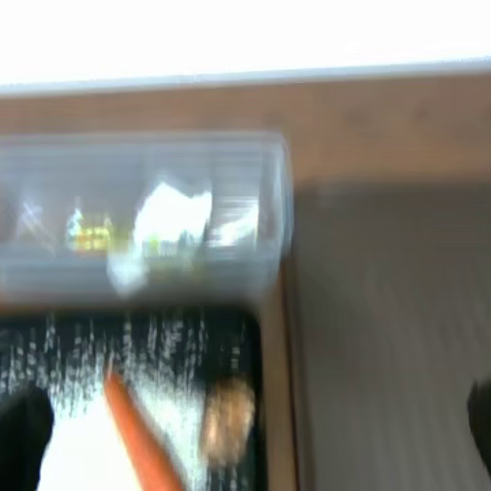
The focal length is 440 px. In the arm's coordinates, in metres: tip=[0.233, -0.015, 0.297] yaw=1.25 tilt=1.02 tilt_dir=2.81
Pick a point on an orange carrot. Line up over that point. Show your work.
Orange carrot: pixel (154, 469)
Spot straight below the gripper: below the image
Gap right in the image ≈ -0.075 m
Gap up in the image ≈ 0.013 m
Image right, in the arm's axes = (cos(yaw), sin(yaw)) = (cos(1.25), sin(1.25)) = (0.315, 0.949)
Image up, in the arm's axes = (-sin(yaw), cos(yaw)) = (-0.949, 0.315)
Move = gap right · image right + gap up · image up = -0.075 · (0.315, 0.949) + 0.013 · (-0.949, 0.315) = (-0.036, -0.067) m
New position = tip + move = (0.233, -0.015) + (-0.036, -0.067) = (0.197, -0.082) m
Distance to move = √((-0.036)² + (-0.067)²) = 0.076 m
Lined up already (within 0.02 m)? 0.076 ≥ 0.02, so no
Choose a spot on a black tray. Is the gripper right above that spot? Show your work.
Black tray: pixel (55, 348)
Spot straight below the gripper: below the image
Gap right in the image ≈ -0.188 m
Gap up in the image ≈ 0.118 m
Image right, in the arm's axes = (cos(yaw), sin(yaw)) = (cos(1.25), sin(1.25)) = (0.315, 0.949)
Image up, in the arm's axes = (-sin(yaw), cos(yaw)) = (-0.949, 0.315)
Move = gap right · image right + gap up · image up = -0.188 · (0.315, 0.949) + 0.118 · (-0.949, 0.315) = (-0.171, -0.141) m
New position = tip + move = (0.233, -0.015) + (-0.171, -0.141) = (0.062, -0.156) m
Distance to move = √((-0.171)² + (-0.141)²) = 0.222 m
Lined up (within 0.02 m)? 0.222 ≥ 0.02, so no
